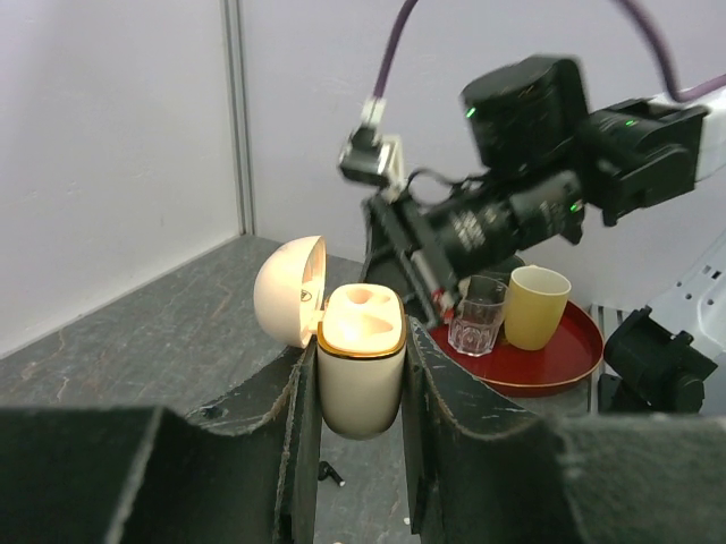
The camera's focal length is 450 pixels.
In three-dimensional space, how far apart are pixel 583,351 and pixel 300,402, in cm? Format: JSON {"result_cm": 65}
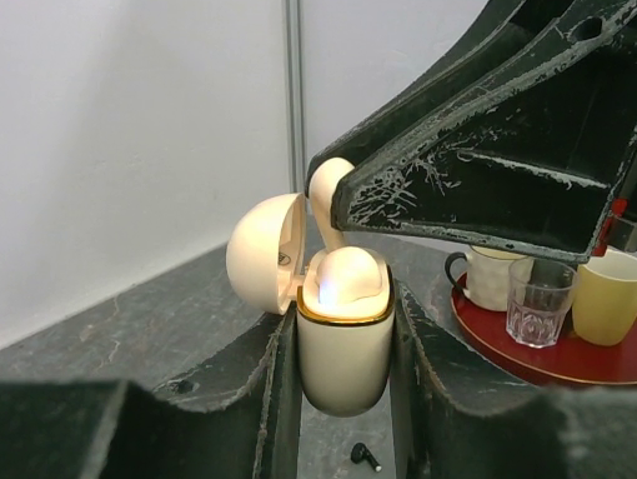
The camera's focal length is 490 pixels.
In three-dimensional space, how far apart are pixel 472,190 and pixel 627,151, in cm? Format: JSON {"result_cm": 5}
